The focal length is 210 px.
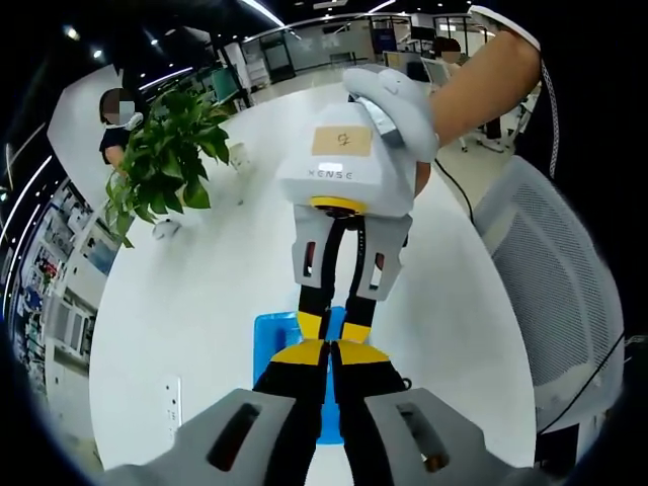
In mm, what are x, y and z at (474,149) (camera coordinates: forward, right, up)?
(1605, 1452, 936)

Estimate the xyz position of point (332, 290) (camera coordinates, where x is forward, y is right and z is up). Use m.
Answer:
(0.165, 0.004, -0.037)

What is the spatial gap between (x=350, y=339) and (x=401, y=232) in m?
0.09

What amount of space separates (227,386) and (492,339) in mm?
401

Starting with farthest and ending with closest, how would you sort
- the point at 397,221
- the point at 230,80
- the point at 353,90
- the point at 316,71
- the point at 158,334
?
the point at 316,71 → the point at 230,80 → the point at 158,334 → the point at 397,221 → the point at 353,90

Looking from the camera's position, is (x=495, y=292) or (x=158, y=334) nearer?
(x=495, y=292)

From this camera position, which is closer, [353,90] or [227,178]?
[353,90]

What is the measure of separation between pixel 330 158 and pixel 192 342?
0.40 metres

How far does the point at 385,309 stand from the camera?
28.4 centimetres

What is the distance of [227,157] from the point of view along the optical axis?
46.1 cm

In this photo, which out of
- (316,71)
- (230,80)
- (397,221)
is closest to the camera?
(397,221)

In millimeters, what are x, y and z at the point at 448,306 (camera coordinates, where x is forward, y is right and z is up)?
(262, 172, -90)

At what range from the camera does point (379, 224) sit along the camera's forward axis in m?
0.14

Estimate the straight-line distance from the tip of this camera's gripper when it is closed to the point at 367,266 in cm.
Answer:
5.8

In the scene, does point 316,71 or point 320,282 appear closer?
point 320,282

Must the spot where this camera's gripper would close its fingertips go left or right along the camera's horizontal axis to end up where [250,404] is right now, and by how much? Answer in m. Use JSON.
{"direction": "left", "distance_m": 0.027}

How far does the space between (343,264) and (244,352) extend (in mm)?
214

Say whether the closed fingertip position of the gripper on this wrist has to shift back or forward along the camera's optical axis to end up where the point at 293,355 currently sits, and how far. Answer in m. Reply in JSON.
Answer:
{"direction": "back", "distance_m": 0.029}

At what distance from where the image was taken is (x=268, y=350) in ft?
0.84

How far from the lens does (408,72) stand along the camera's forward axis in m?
3.27

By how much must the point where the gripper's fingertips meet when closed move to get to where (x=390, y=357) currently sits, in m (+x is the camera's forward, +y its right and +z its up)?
(0.127, 0.078, -0.091)

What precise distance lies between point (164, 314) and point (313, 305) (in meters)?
0.41

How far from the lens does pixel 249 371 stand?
0.26 m

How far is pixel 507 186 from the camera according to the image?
0.25 metres

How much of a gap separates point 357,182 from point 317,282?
9.5cm

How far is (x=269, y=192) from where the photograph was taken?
504 millimetres

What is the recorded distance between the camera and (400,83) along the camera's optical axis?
0.07 metres
